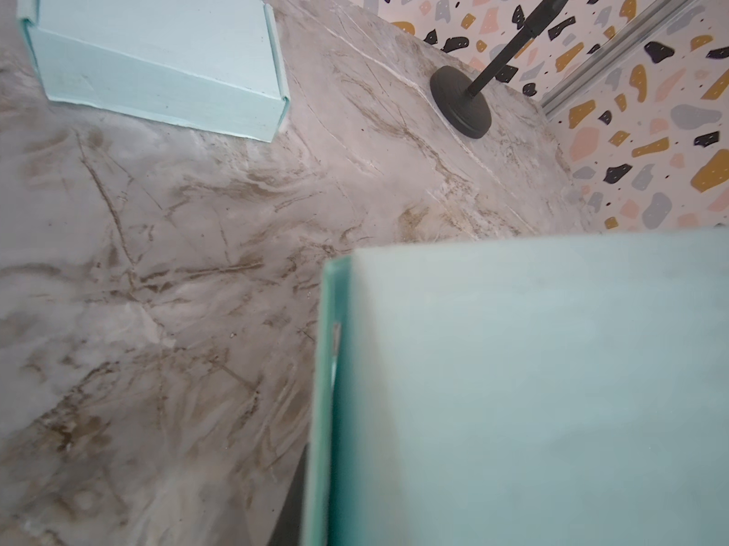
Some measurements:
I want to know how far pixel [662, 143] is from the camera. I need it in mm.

642 millimetres from the camera.

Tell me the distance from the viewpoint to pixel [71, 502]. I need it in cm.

Approximately 12.4 centimetres.

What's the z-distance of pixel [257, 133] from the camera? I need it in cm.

Close to 25.3 centimetres.

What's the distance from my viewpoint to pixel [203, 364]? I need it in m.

Looks like 0.175 metres.

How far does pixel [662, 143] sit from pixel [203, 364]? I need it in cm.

I'd say 83.8 centimetres.

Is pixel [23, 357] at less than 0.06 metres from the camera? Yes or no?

no

